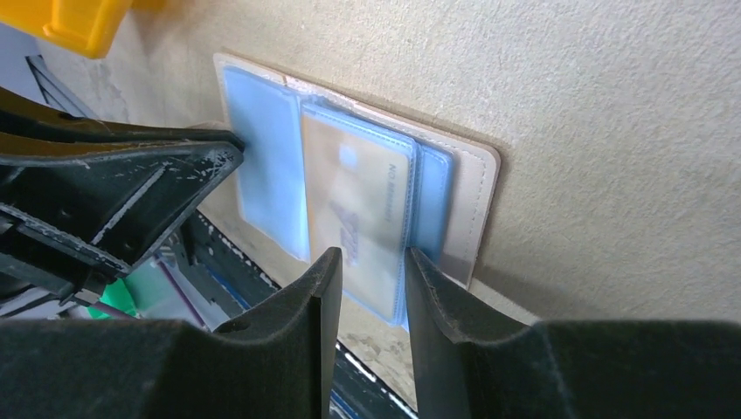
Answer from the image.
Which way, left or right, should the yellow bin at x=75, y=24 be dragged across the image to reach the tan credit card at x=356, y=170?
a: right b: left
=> a
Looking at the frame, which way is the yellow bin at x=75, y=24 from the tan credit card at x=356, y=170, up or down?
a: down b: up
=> b
